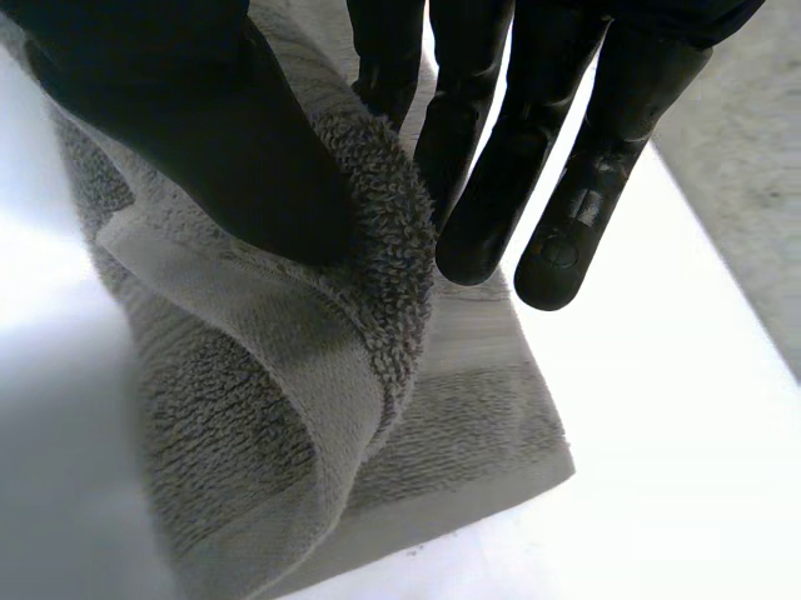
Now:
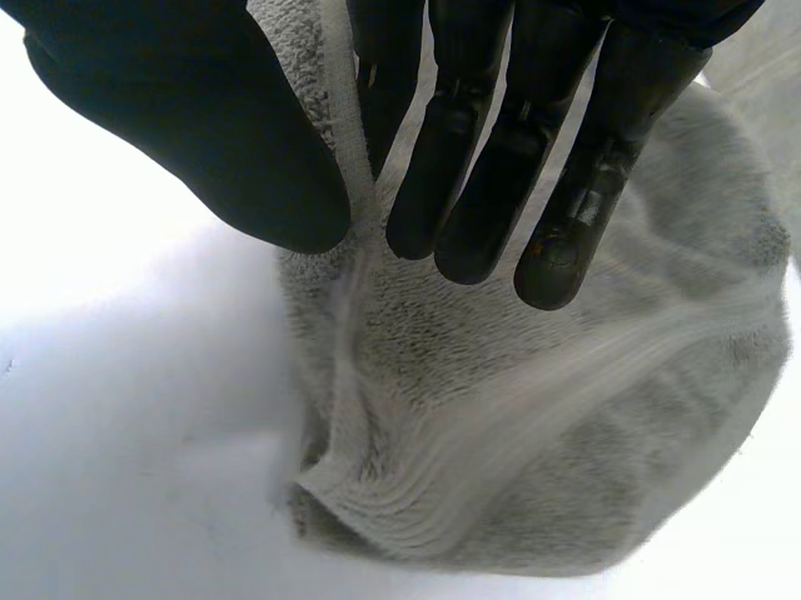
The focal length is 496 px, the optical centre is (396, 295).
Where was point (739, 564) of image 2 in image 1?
[705, 488]
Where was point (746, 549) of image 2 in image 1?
[708, 475]
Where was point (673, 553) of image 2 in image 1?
[659, 492]
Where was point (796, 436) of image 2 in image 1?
[728, 375]
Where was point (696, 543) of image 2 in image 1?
[673, 479]
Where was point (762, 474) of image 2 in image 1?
[710, 412]
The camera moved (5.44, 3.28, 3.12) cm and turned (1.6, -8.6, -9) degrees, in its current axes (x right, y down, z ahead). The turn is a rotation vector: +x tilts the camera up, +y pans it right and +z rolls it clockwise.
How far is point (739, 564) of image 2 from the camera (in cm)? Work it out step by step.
In image 1: (705, 488)
Lens distortion: small
Without the rotation = (705, 488) rotated by (-1.6, 8.6, 9) degrees = (783, 585)
Parallax in x = 783 - 739 = 44 px
Pixels from centre = 783 - 396 = 387 px
Depth = (focal length × move right - pixels from centre × move ahead) / parallax = (496 × 5.44 - 387 × 3.12) / 44 = (2698.24 - 1207.44) / 44 = 1490.8 / 44 = 33.9 cm
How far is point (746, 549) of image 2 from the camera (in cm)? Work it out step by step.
In image 1: (708, 475)
Lens distortion: small
Without the rotation = (708, 475) rotated by (-1.6, 8.6, 9) degrees = (789, 571)
Parallax in x = 789 - 746 = 43 px
Pixels from centre = 789 - 396 = 393 px
Depth = (focal length × move right - pixels from centre × move ahead) / parallax = (496 × 5.44 - 393 × 3.12) / 43 = (2698.24 - 1226.16) / 43 = 1472.08 / 43 = 34.2 cm
